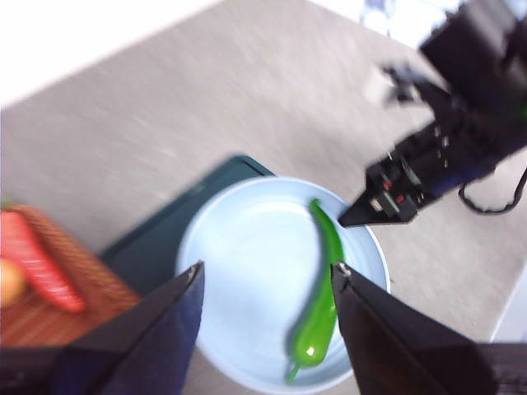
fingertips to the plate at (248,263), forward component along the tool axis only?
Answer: 0.216m
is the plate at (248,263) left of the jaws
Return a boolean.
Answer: True
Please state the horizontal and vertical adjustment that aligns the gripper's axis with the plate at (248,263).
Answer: Left by 0.022m, then down by 0.118m
